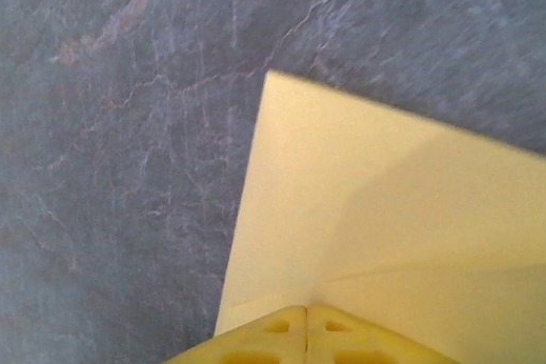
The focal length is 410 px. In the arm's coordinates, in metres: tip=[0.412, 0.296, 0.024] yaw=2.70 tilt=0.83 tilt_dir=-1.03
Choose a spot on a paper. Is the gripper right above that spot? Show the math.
Paper: pixel (488, 250)
Where the gripper would land: (319, 321)
Offset right in the picture ≈ 0.039 m
Offset up in the picture ≈ 0.023 m
Picture right, in the arm's axes = (cos(yaw), sin(yaw)) = (cos(2.70), sin(2.70)) = (-0.904, 0.427)
Picture up, in the arm's axes = (-sin(yaw), cos(yaw)) = (-0.427, -0.904)
Move = offset right × picture right + offset up × picture up = 0.039 × (-0.904, 0.427) + 0.023 × (-0.427, -0.904) = (-0.045, -0.004) m
New position = tip + move = (0.412, 0.296) + (-0.045, -0.004) = (0.367, 0.292) m
Length of the move = √((-0.045)² + (-0.004)²) = 0.045 m
Lined up (within 0.02 m)? 0.045 ≥ 0.02, so no
